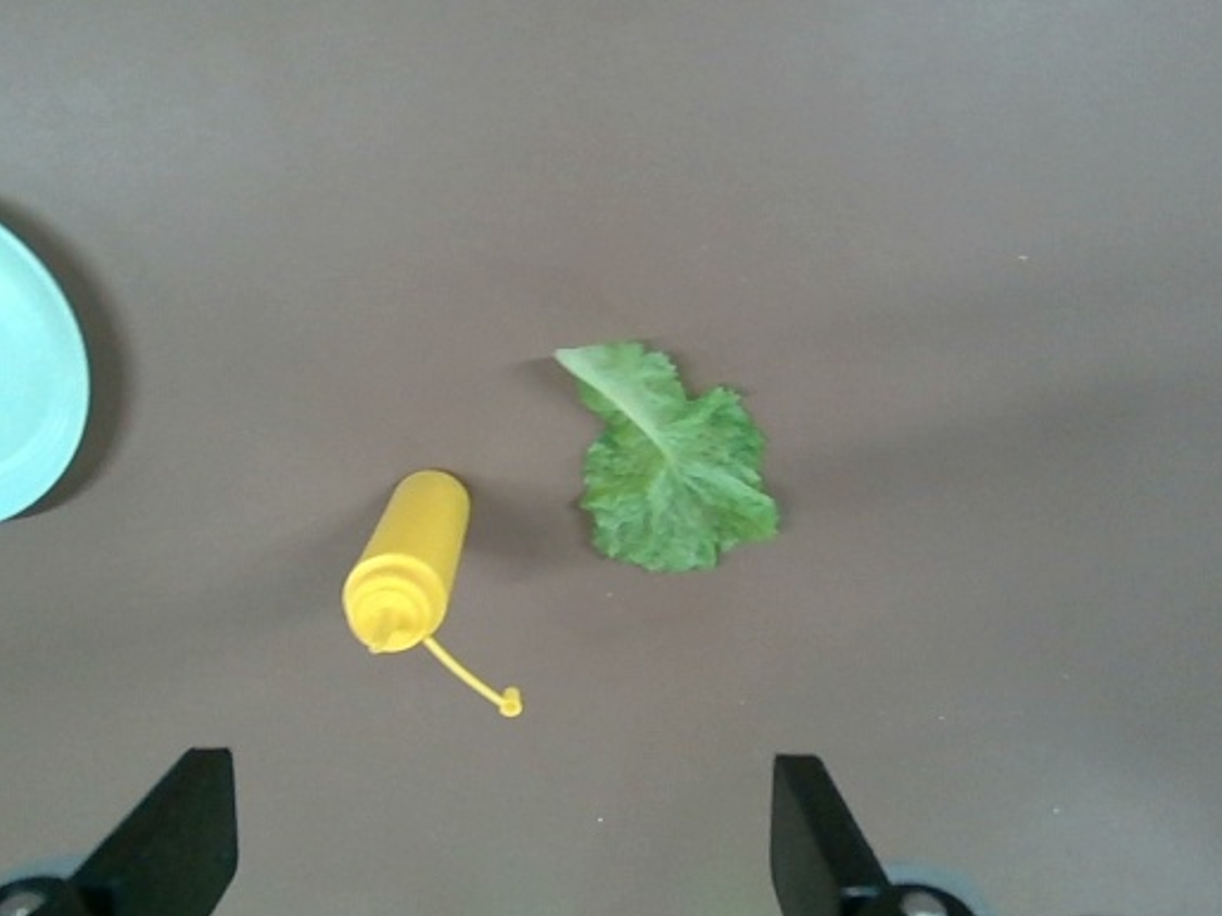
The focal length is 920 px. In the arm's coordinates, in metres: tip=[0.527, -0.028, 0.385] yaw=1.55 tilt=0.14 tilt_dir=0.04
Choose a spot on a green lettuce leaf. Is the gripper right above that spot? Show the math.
Green lettuce leaf: pixel (675, 497)
Where the gripper would land: (541, 376)
Gap right in the picture ≈ 0.077 m
Gap up in the picture ≈ -0.070 m
Picture right, in the arm's axes = (cos(yaw), sin(yaw)) = (cos(1.55), sin(1.55)) = (0.021, 1.000)
Picture up, in the arm's axes = (-sin(yaw), cos(yaw)) = (-1.000, 0.021)
Move = gap right · picture right + gap up · picture up = 0.077 · (0.021, 1.000) + (-0.070) · (-1.000, 0.021) = (0.072, 0.076) m
New position = tip + move = (0.527, -0.028) + (0.072, 0.076) = (0.599, 0.048) m
Distance to move = √(0.072² + 0.076²) = 0.105 m
Lined up (within 0.02 m)? 0.105 ≥ 0.02, so no
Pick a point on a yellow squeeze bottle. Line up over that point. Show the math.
Yellow squeeze bottle: pixel (395, 594)
Where the gripper would land: (541, 376)
Gap right in the picture ≈ -0.066 m
Gap up in the picture ≈ -0.071 m
Picture right, in the arm's axes = (cos(yaw), sin(yaw)) = (cos(1.55), sin(1.55)) = (0.021, 1.000)
Picture up, in the arm's axes = (-sin(yaw), cos(yaw)) = (-1.000, 0.021)
Move = gap right · picture right + gap up · picture up = -0.066 · (0.021, 1.000) + (-0.071) · (-1.000, 0.021) = (0.070, -0.067) m
New position = tip + move = (0.527, -0.028) + (0.070, -0.067) = (0.597, -0.095) m
Distance to move = √(0.070² + (-0.067)²) = 0.097 m
Lined up before the move (within 0.02 m)? 0.097 ≥ 0.02, so no
